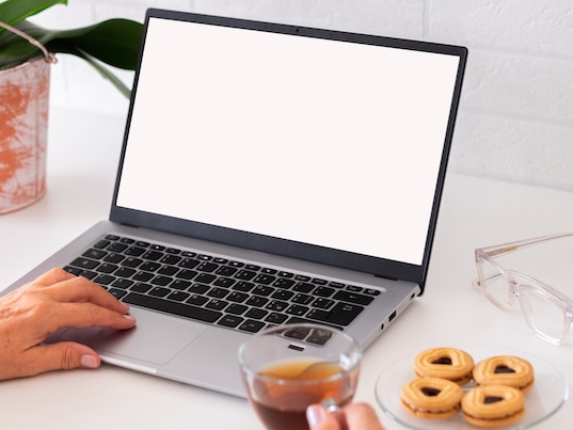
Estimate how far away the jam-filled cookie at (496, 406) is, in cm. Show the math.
Opposite edges: (461, 406), (524, 406)
Actual size ≈ 4.5 cm
Size in the image = 524 − 461 = 63 px
Focal length ≈ 1620 px
Depth = focal length × actual size ÷ size in the image = 1620 × 4.5 ÷ 63 = 115.7 cm
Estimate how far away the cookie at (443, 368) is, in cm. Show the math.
Opposite edges: (415, 358), (472, 370)
Actual size ≈ 4.4 cm
Size in the image = √((472 − 415)² + (370 − 358)²) = 58 px
Depth = focal length × actual size ÷ size in the image = 1620 × 4.4 ÷ 58 = 122.9 cm
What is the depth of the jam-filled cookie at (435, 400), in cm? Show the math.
Opposite edges: (400, 394), (461, 399)
Actual size ≈ 4.4 cm
Size in the image = √((461 − 400)² + (399 − 394)²) = 61 px
Depth = focal length × actual size ÷ size in the image = 1620 × 4.4 ÷ 61 = 116.9 cm
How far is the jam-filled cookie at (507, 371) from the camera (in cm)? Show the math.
Opposite edges: (473, 367), (534, 377)
Actual size ≈ 4.5 cm
Size in the image = √((534 − 473)² + (377 − 367)²) = 62 px
Depth = focal length × actual size ÷ size in the image = 1620 × 4.5 ÷ 62 = 117.6 cm
